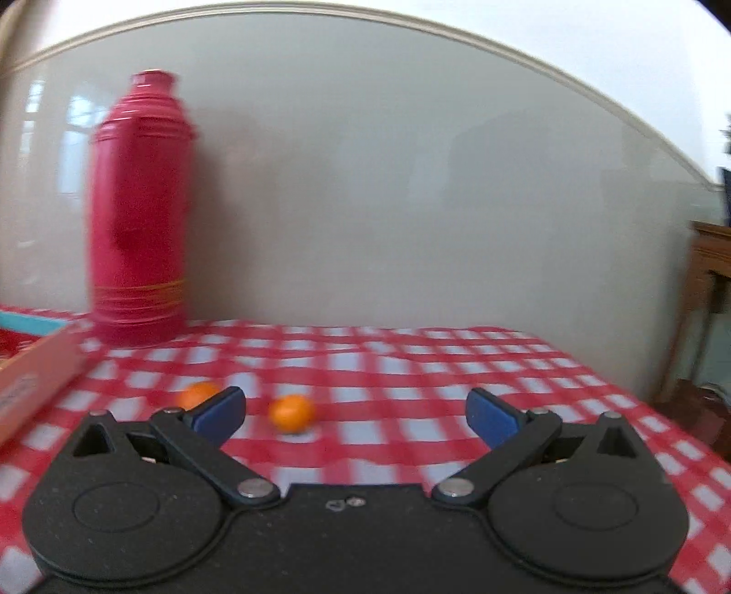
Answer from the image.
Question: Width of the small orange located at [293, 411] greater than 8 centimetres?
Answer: no

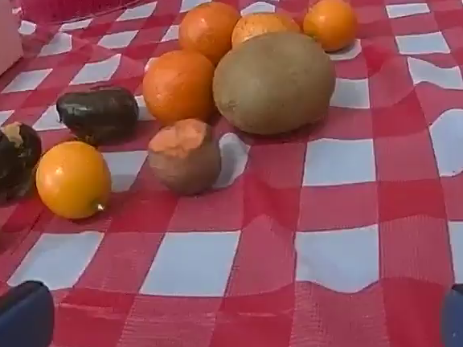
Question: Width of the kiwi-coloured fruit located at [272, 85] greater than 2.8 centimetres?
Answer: yes

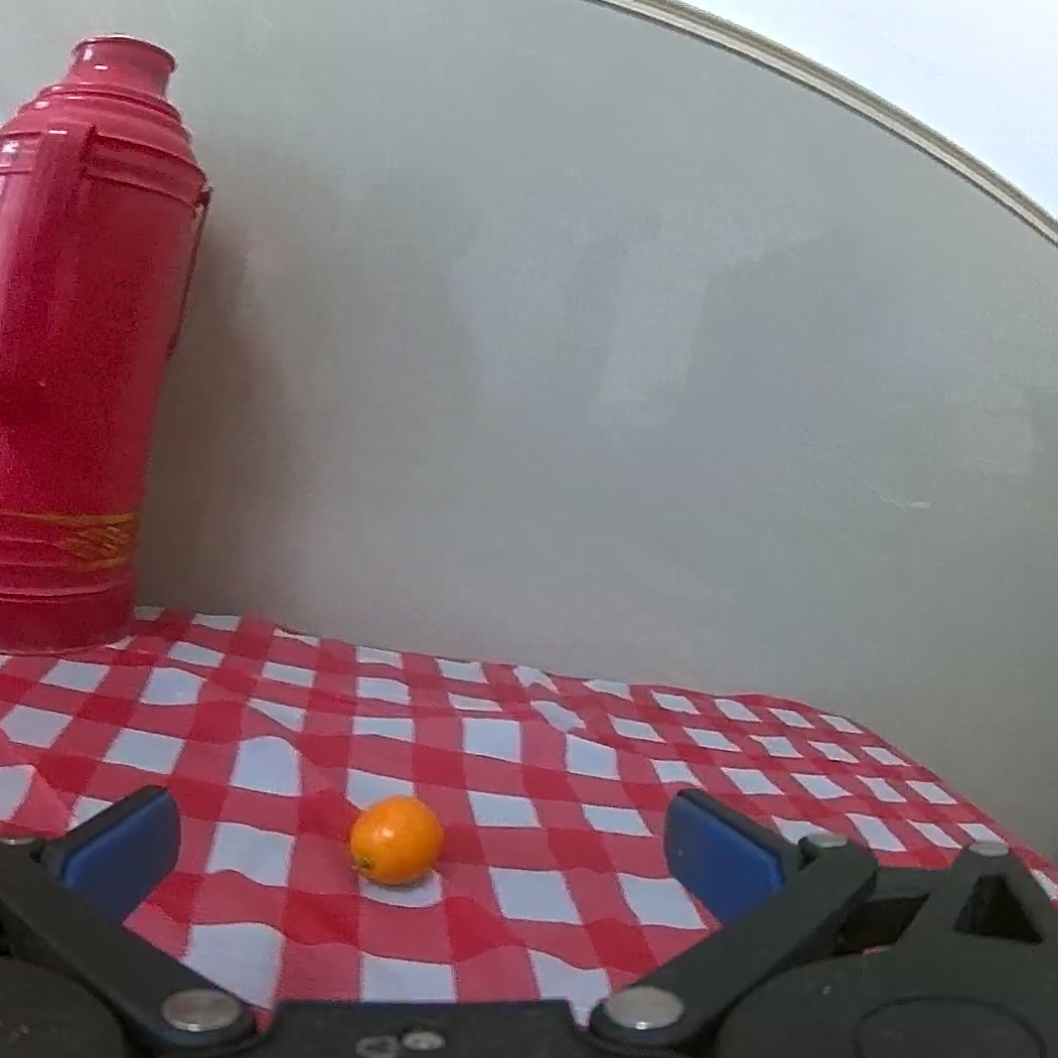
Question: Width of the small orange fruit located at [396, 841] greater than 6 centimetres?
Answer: no

